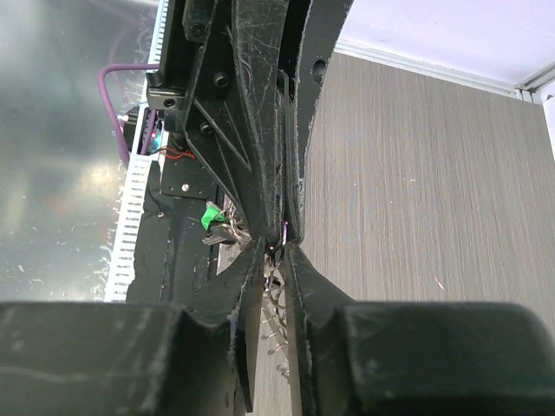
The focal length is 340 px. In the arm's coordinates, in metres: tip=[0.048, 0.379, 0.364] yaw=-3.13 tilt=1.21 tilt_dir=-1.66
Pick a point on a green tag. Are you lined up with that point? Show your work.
Green tag: at (214, 211)
Where the gripper would land if lowered vertically: (272, 248)
Error right in the image ≈ -0.021 m
Error up in the image ≈ 0.037 m
Image right, in the arm's axes = (cos(yaw), sin(yaw)) = (cos(-3.13), sin(-3.13)) = (-1.000, -0.012)
Image up, in the arm's axes = (-sin(yaw), cos(yaw)) = (0.012, -1.000)
Move = error right * image right + error up * image up = -0.021 * (-1.000, -0.012) + 0.037 * (0.012, -1.000) = (0.021, -0.037) m
Target = tip + move = (0.048, 0.379) + (0.021, -0.037) = (0.069, 0.342) m
Length of the move = sqrt(0.021^2 + (-0.037)^2) = 0.043 m
Lined up (within 0.02 m)? 0.043 >= 0.02, so no
